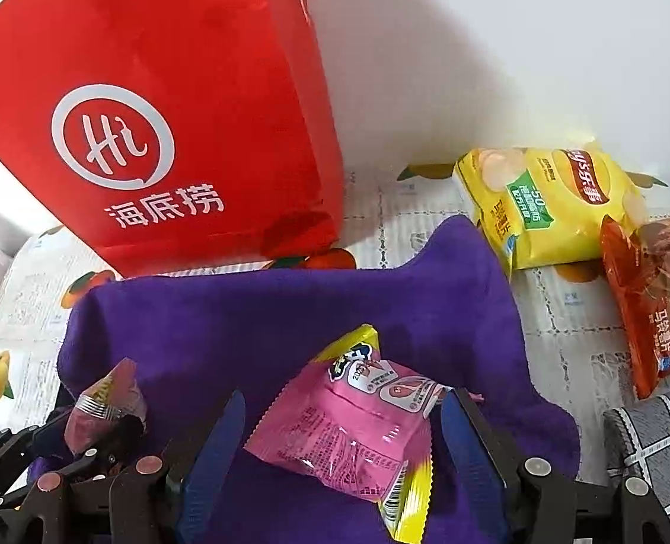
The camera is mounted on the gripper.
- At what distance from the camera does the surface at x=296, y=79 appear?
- 16.3 cm
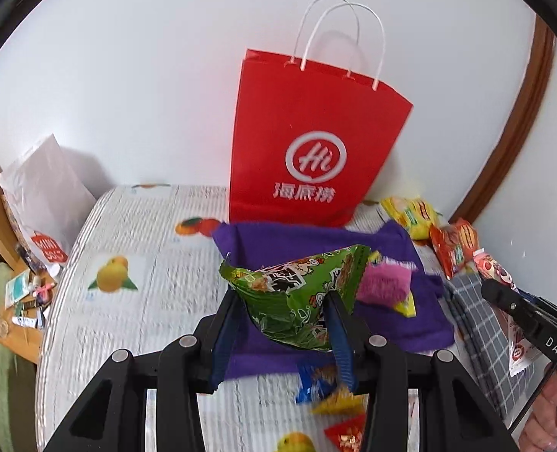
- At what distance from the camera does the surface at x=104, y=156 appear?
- 37.2 cm
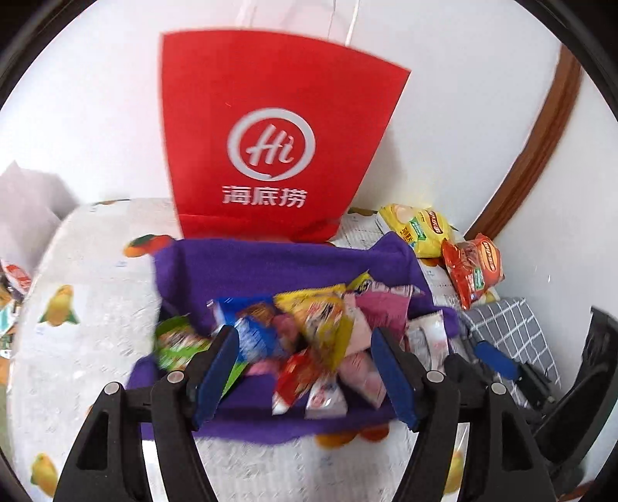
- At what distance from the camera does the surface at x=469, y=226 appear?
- 54.9 cm
